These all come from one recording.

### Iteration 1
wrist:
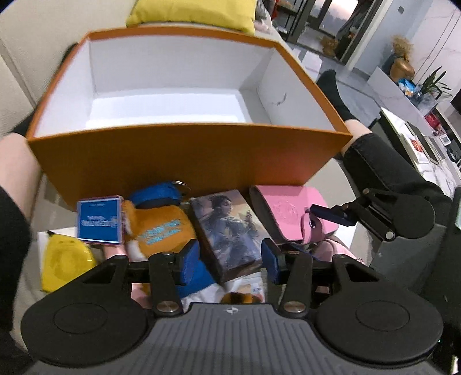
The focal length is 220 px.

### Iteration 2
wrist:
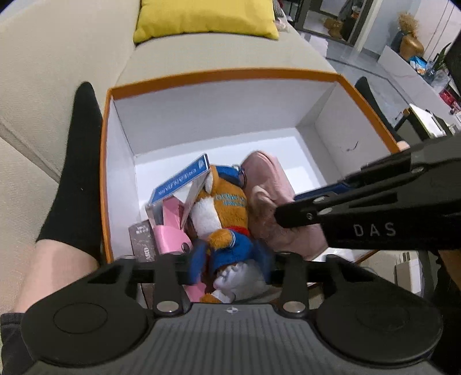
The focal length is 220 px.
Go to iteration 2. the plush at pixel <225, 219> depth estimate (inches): 6.5
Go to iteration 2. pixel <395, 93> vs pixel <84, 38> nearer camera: pixel <84, 38>

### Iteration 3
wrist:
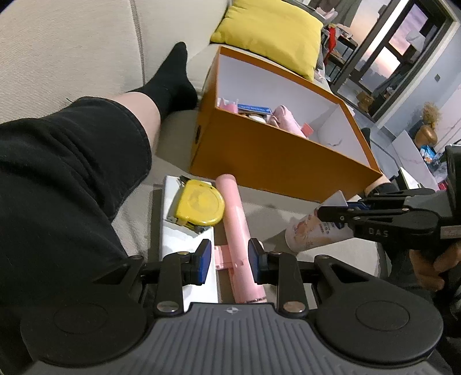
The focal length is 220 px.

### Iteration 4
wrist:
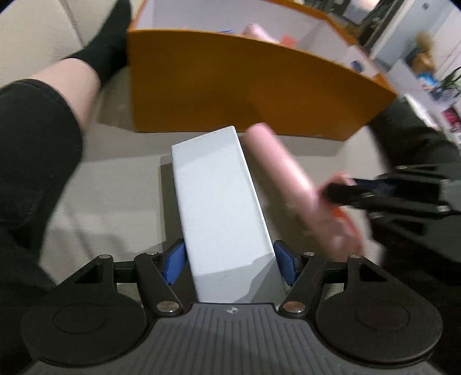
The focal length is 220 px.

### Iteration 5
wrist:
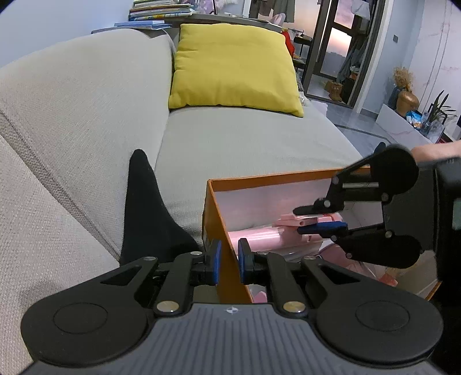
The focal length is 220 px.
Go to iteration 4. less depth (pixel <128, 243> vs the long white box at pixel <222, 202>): long white box at pixel <222, 202>
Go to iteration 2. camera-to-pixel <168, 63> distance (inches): 15.6
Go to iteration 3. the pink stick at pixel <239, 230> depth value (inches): 8.9
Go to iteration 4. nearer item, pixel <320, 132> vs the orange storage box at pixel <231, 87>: orange storage box at pixel <231, 87>
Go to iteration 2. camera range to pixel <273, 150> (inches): 11.3
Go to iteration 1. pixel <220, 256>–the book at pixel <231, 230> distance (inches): 1.0
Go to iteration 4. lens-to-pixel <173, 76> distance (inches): 6.0
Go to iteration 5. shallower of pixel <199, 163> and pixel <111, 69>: pixel <111, 69>
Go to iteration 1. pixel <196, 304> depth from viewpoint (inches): 2.4
